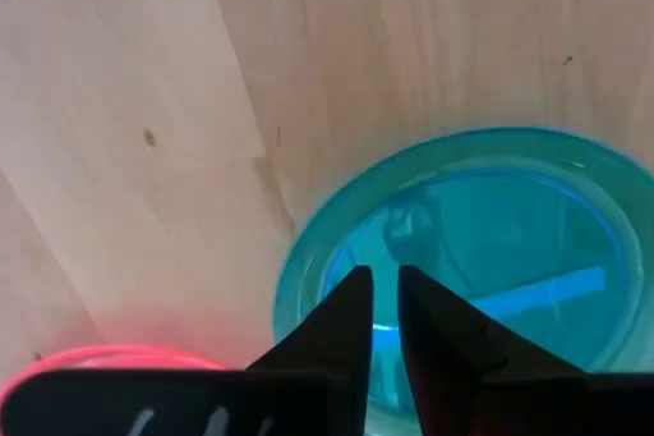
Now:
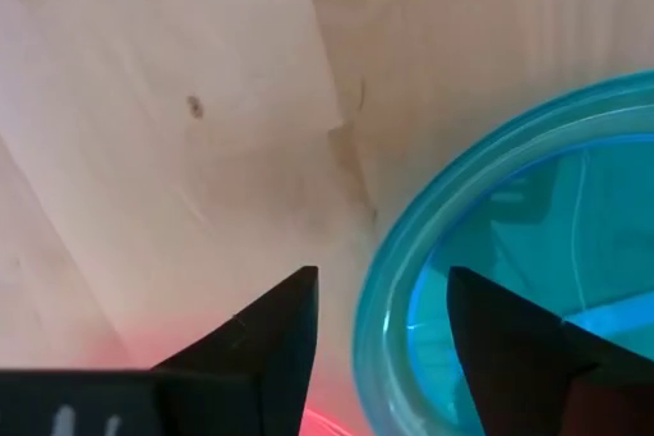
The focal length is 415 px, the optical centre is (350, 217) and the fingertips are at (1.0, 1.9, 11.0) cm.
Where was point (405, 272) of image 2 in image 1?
[312, 265]
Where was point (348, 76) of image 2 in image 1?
[266, 120]
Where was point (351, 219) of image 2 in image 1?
[274, 228]
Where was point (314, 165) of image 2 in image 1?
[243, 184]
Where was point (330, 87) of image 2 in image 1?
[253, 126]
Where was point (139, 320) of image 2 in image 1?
[109, 306]
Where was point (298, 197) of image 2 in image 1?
[231, 209]
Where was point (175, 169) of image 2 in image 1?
[135, 185]
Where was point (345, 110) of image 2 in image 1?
[265, 143]
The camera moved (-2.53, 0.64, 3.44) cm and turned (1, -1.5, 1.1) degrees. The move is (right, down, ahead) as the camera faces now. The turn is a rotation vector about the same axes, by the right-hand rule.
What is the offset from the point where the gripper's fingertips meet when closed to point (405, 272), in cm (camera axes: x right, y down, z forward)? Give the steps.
Match in image 1: (312, 265)
Lens distortion: small
With the camera's turn undone = (312, 265) rotated by (-1, 1.5, -1.1) degrees = (324, 273)
Disparity in x = 324 - 405 = -81 px
Pixels from centre = 324 - 350 = -26 px
Depth = (focal length * move right - pixels from centre * move ahead) / disparity = (415 * (-2.53) - (-26) * 3.44) / (-81) = (-1049.95 - (-89.44)) / (-81) = -960.51 / (-81) = 11.9 cm
Right of the camera = (x - centre x) * depth / focal length = (405 - 350) * 11.9 / 415 = 1.6 cm
Down from the camera = (y - centre y) * depth / focal length = (272 - 217) * 11.9 / 415 = 1.6 cm
Offset = (right, down, depth) - fingertips = (1.6, 1.6, 11.9) - (1.0, 1.9, 11.0) = (0.6, -0.3, 0.9) cm
Between the fingers? maybe
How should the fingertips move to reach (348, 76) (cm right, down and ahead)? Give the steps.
Match in image 1: (266, 120)
Lens distortion: small
With the camera's turn undone = (266, 120) rotated by (-1, 1.5, -1.1) degrees = (276, 130)
Disparity in x = 276 - 348 = -72 px
Pixels from centre = 276 - 350 = -74 px
Depth = (focal length * move right - pixels from centre * move ahead) / disparity = (415 * (-2.53) - (-74) * 3.44) / (-72) = (-1049.95 - (-254.56)) / (-72) = -795.39 / (-72) = 11.0 cm
Right of the camera = (x - centre x) * depth / focal length = (348 - 350) * 11.0 / 415 = -0.1 cm
Down from the camera = (y - centre y) * depth / focal length = (76 - 217) * 11.0 / 415 = -3.7 cm
Offset = (right, down, depth) - fingertips = (-0.1, -3.7, 11.0) - (1.0, 1.9, 11.0) = (-1.1, -5.6, 0.0) cm
Between the fingers? no
